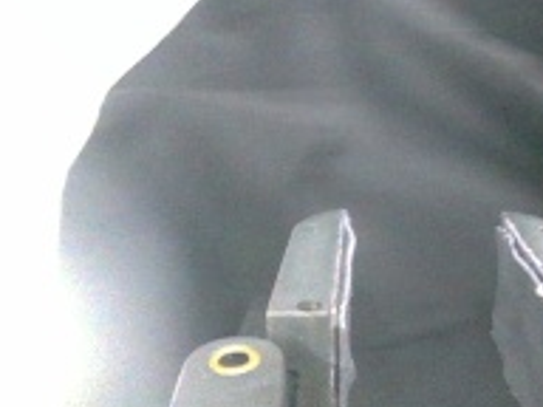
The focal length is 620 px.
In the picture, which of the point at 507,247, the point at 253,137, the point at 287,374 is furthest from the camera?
the point at 253,137

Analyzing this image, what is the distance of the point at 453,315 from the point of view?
14.1cm

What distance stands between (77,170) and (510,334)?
5.04 inches

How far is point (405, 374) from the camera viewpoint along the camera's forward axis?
13.4 cm

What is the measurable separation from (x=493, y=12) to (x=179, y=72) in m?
0.10

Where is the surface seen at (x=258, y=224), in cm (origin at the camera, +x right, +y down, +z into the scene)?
(-0.3, 0.5, 15.9)

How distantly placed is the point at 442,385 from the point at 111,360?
7.3cm

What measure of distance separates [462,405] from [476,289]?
0.03 metres

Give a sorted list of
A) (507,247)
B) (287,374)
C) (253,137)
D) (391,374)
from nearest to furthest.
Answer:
(287,374) → (507,247) → (391,374) → (253,137)

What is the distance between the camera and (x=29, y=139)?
0.658 ft

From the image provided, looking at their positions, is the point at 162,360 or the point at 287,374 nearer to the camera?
the point at 287,374

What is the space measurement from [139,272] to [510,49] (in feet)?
0.42

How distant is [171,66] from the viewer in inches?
7.77

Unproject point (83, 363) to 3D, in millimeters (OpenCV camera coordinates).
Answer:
(-40, 35, 141)

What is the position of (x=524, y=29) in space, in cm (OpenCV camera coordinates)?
(8.1, -5.6, 18.9)

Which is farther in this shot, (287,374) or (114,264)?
(114,264)

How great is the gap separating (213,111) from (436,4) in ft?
0.28

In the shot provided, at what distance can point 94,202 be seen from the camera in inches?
6.75

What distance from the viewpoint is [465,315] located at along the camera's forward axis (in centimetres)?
14.1

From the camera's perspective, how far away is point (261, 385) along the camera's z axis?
65 millimetres

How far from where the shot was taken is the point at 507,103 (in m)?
0.17

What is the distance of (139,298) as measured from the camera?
15.0 cm

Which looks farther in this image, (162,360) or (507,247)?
(162,360)
